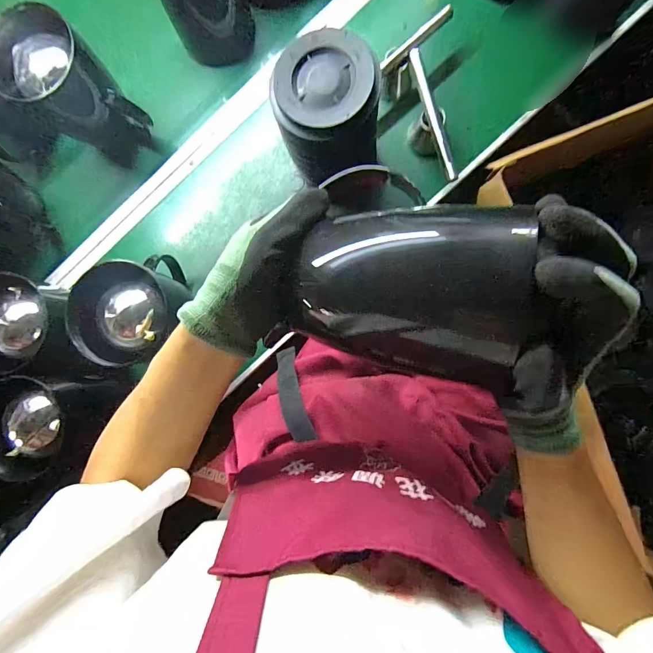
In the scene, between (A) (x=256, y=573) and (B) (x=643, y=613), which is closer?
(A) (x=256, y=573)

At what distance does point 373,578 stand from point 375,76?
1.477ft

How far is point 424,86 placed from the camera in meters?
0.534

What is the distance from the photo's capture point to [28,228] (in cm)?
61.5

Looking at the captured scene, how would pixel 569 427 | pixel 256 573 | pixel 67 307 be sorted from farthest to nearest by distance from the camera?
pixel 67 307 > pixel 569 427 > pixel 256 573

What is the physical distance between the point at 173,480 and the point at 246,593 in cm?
11.5

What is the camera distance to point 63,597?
0.623 ft

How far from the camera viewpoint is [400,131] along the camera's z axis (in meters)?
0.596

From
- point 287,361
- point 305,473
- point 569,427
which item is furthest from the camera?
point 287,361

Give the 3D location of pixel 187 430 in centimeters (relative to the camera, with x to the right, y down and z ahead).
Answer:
(-11.9, 8.8, 30.1)

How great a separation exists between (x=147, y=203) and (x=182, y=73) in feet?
0.766

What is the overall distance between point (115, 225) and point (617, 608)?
0.783m

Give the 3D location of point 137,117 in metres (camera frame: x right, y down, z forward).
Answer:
(-0.304, -0.335, 0.561)

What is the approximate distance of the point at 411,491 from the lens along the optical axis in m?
0.300

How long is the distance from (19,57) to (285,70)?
0.376 m

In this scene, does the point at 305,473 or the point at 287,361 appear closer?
the point at 305,473

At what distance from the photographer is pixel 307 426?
453 millimetres

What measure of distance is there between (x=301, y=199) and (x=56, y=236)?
0.615m

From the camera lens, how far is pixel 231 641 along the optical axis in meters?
0.169

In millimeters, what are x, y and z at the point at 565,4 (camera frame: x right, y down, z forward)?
(354, -478, 541)

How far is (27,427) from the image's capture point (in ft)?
1.518

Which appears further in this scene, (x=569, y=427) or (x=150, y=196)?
(x=150, y=196)

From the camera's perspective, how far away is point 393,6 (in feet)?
1.961
